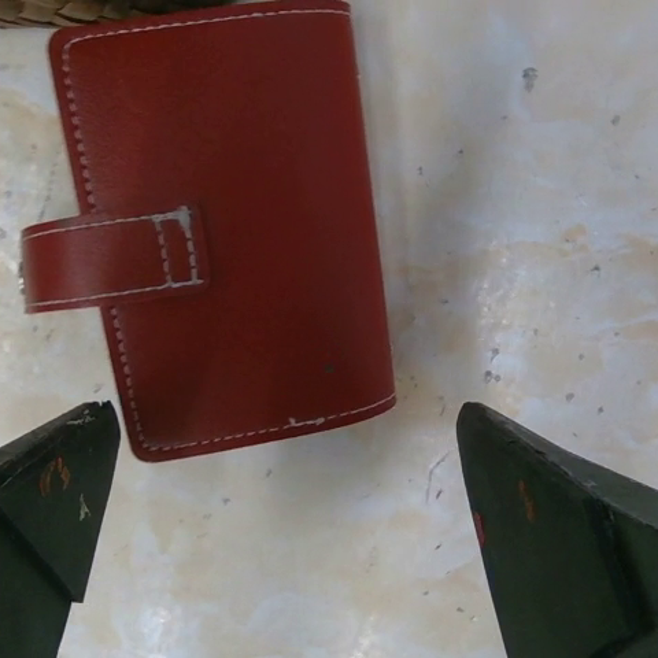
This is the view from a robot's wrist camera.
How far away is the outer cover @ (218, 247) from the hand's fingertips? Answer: roughly 44 mm
